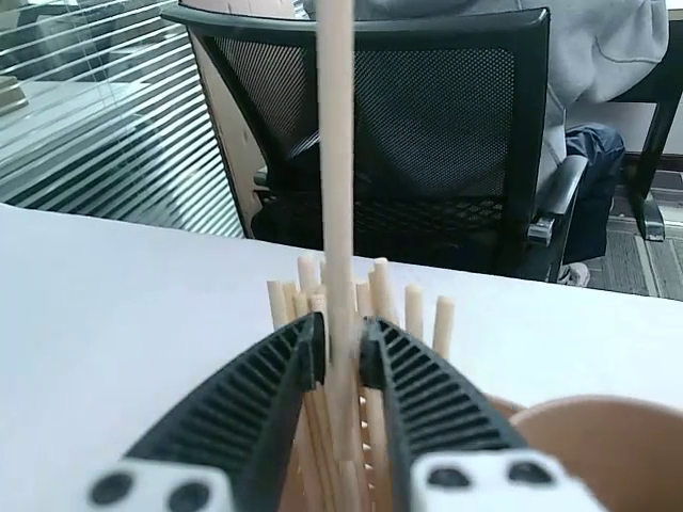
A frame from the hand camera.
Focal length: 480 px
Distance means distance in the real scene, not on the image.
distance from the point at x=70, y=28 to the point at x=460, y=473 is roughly 1.03 m
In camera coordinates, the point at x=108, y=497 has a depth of 0.07 m.
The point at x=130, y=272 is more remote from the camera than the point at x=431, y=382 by 0.37 m.
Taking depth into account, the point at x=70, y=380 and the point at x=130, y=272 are 0.12 m apart.
